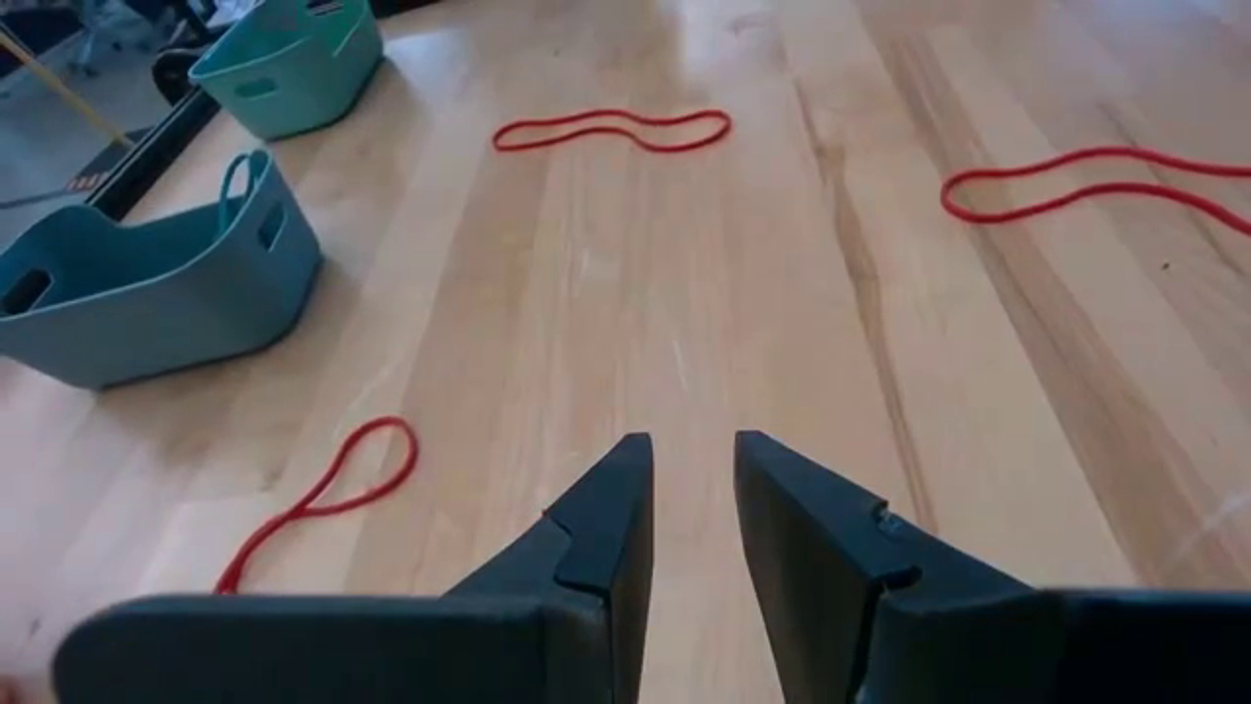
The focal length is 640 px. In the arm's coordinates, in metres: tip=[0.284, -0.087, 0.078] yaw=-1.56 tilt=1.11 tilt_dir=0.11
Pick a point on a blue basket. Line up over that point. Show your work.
Blue basket: pixel (137, 302)
Where the gripper would land: (735, 644)
Offset right in the image ≈ -0.238 m
Offset up in the image ≈ 0.145 m
Image right, in the arm's axes = (cos(yaw), sin(yaw)) = (cos(-1.56), sin(-1.56)) = (0.011, -1.000)
Image up, in the arm's axes = (-sin(yaw), cos(yaw)) = (1.000, 0.011)
Move = offset right · image right + offset up · image up = -0.238 · (0.011, -1.000) + 0.145 · (1.000, 0.011) = (0.142, 0.240) m
Goal = tip + move = (0.284, -0.087) + (0.142, 0.240) = (0.426, 0.153) m
Length of the move = √(0.142² + 0.240²) = 0.279 m
Lined up before the move (within 0.02 m)? 0.279 ≥ 0.02, so no
